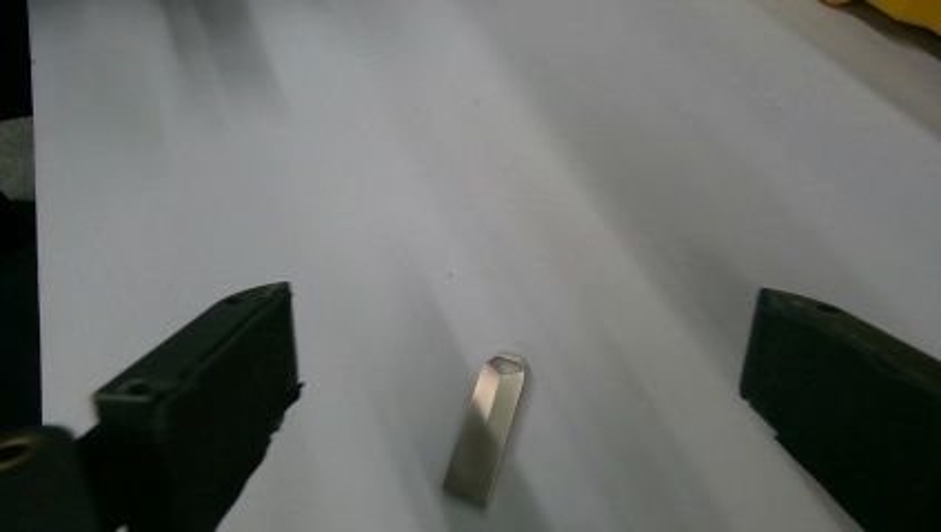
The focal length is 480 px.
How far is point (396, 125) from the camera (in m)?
0.186
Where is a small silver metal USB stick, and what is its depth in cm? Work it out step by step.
Pixel: (484, 433)
Endpoints: (464, 500), (507, 355)
Apparent size = sqrt((507 - 464)^2 + (500 - 355)^2) = 151 px
Real size ≈ 3.9 cm
Depth = focal length * real size / apparent size = 480 * 3.9 / 151 = 12.4 cm
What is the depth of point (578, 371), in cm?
13.3
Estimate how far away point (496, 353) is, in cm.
13.6
